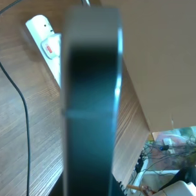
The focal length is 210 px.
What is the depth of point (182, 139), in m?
2.433
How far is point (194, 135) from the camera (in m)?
2.351
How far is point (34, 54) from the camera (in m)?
0.501
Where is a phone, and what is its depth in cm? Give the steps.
Position in the image: (92, 104)
Edge pixels: (64, 113), (116, 113)
Apparent span = 116 - 64 = 52 px
Real span ≈ 1.2 cm
Depth = focal length · real span / apparent span = 210 · 1.2 / 52 = 4.8 cm
